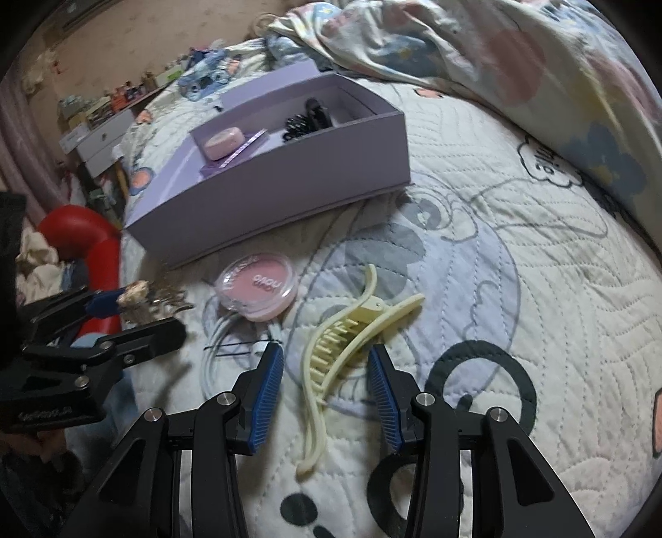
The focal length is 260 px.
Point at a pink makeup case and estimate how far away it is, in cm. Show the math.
Location: (259, 287)
Opposite edges: (222, 305), (294, 270)
Span in the image = sqrt((294 - 222)^2 + (305 - 270)^2) = 80 px
Physical span: about 5.0 cm
Depth = focal length * physical span / span in the image = 260 * 5.0 / 80 = 16.2 cm
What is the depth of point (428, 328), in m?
0.128
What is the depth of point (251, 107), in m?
0.274
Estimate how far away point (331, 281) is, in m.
0.155
